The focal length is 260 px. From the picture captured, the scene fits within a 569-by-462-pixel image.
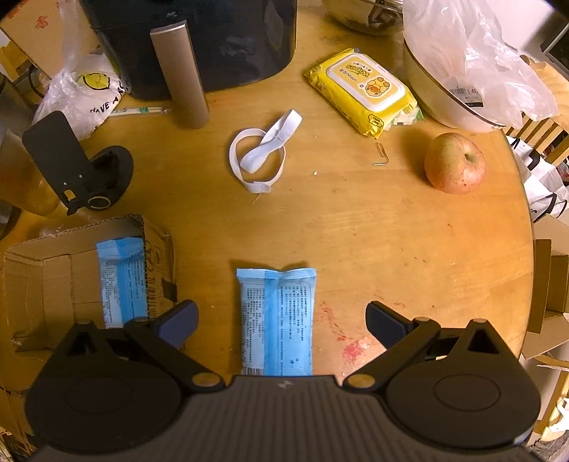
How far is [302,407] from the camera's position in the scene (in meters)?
0.05

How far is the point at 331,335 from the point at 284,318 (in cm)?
5.3

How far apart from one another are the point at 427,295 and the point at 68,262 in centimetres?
42.7

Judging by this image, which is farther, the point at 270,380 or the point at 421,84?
the point at 421,84

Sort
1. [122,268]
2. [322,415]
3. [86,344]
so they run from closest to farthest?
[322,415] < [86,344] < [122,268]

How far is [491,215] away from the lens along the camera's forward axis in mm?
284

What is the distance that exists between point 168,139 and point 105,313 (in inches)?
8.38

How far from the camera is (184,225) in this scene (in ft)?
0.85

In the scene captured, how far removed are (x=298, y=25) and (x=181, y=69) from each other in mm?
283

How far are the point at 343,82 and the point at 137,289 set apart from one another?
0.32 meters

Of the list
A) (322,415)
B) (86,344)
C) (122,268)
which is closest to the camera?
(322,415)

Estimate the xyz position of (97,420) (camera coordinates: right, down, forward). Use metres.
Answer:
(-0.040, 0.039, 0.034)

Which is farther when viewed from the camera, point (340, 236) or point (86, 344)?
point (340, 236)

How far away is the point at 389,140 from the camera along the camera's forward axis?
0.968 ft

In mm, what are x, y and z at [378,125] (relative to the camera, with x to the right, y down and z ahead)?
(103, -127, 263)

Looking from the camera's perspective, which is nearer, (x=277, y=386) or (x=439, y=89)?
(x=277, y=386)

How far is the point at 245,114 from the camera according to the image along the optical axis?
0.29m

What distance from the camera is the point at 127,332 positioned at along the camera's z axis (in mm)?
72

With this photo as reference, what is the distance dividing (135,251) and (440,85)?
37.6 cm

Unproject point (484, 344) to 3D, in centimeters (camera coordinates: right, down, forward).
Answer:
(6.7, 3.6, 6.5)

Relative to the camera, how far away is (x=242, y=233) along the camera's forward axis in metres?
0.26

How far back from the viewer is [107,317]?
218 millimetres

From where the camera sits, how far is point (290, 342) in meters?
0.23
